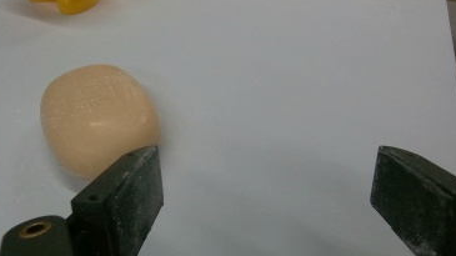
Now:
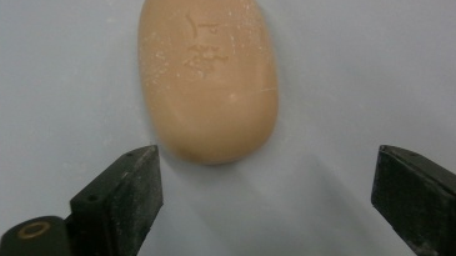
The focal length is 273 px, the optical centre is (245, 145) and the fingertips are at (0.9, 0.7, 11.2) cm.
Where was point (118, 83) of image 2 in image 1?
[28, 156]
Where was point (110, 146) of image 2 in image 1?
[23, 201]
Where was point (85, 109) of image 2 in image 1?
out of view
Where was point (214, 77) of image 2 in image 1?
[101, 109]
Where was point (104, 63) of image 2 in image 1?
[14, 147]
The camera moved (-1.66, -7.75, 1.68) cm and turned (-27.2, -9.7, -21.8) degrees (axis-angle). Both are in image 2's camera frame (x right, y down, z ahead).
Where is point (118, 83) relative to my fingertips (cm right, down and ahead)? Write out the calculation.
Match in image 1: (28, 156)
Lens distortion: small
Without the rotation = (28, 156) rotated by (27.2, 9.7, 21.8) degrees = (103, -54)
Disparity in y = -54 − 83 = -137 px
Pixels from centre = -54 − 145 = -199 px
Depth = (focal length × move down − pixels from centre × move ahead) ÷ disparity = (273 × (-7.75) − (-199) × 1.68) ÷ (-137) = (-2115.75 − (-334.32)) ÷ (-137) = -1781.43 ÷ (-137) = 13.0 cm
Right of the camera = (x − centre x) × depth ÷ focal length = (118 − 245) × 13.0 ÷ 273 = -6.0 cm
Down from the camera = (y − centre y) × depth ÷ focal length = (83 − 145) × 13.0 ÷ 273 = -3.0 cm
From the fingertips = (right, down, depth) − fingertips = (-6.0, -3.0, 13.0) − (0.9, 0.7, 11.2) = (-6.9, -3.7, 1.8) cm
Would the fingertips close on that exact spot? no
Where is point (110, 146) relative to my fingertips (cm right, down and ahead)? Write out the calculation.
Match in image 1: (23, 201)
Lens distortion: small
Without the rotation = (23, 201) rotated by (27.2, 9.7, 21.8) degrees = (96, -4)
Disparity in y = -4 − 146 = -150 px
Pixels from centre = -4 − 145 = -149 px
Depth = (focal length × move down − pixels from centre × move ahead) ÷ disparity = (273 × (-7.75) − (-149) × 1.68) ÷ (-150) = (-2115.75 − (-250.32)) ÷ (-150) = -1865.43 ÷ (-150) = 12.4 cm
Right of the camera = (x − centre x) × depth ÷ focal length = (110 − 245) × 12.4 ÷ 273 = -6.1 cm
Down from the camera = (y − centre y) × depth ÷ focal length = (146 − 145) × 12.4 ÷ 273 = 0.0 cm
From the fingertips = (right, down, depth) − fingertips = (-6.1, 0.0, 12.4) − (0.9, 0.7, 11.2) = (-7.0, -0.7, 1.2) cm
Would the fingertips close on that exact spot? no
